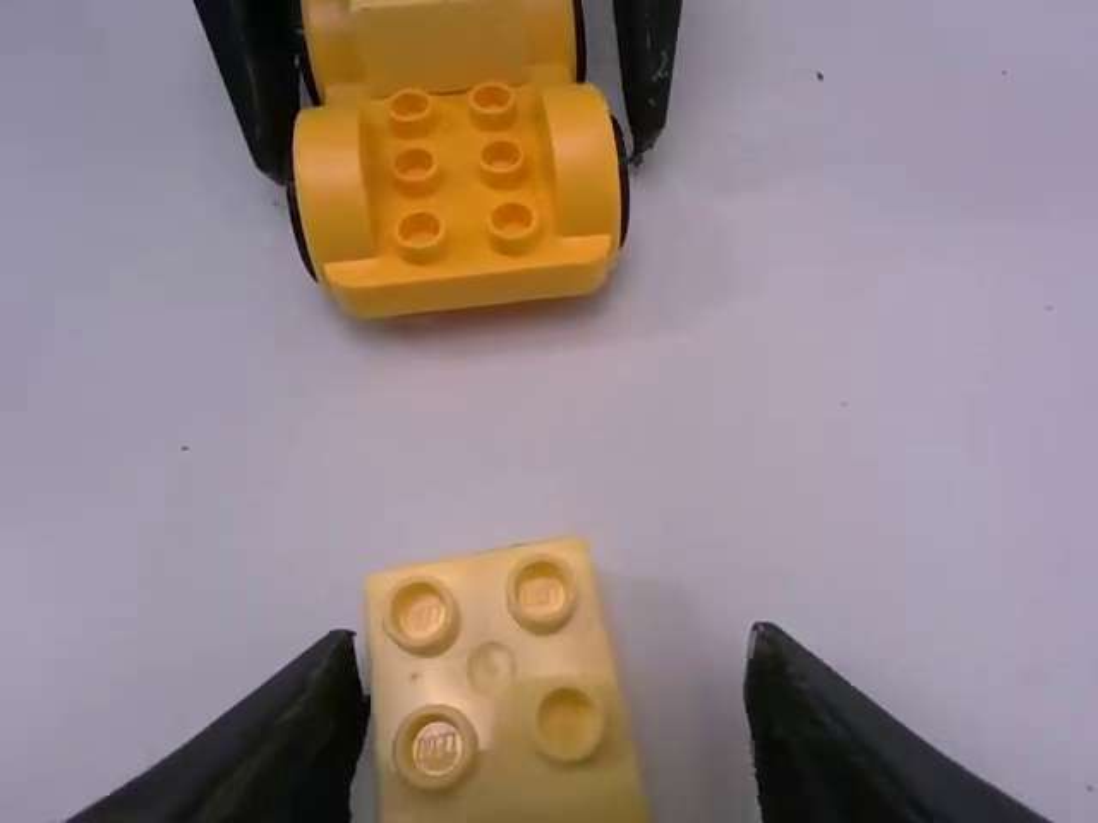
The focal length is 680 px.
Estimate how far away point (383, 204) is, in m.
0.119
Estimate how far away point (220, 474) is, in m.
0.120
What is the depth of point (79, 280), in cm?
13.9
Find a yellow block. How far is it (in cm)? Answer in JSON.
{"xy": [501, 727], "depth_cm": 8.3}
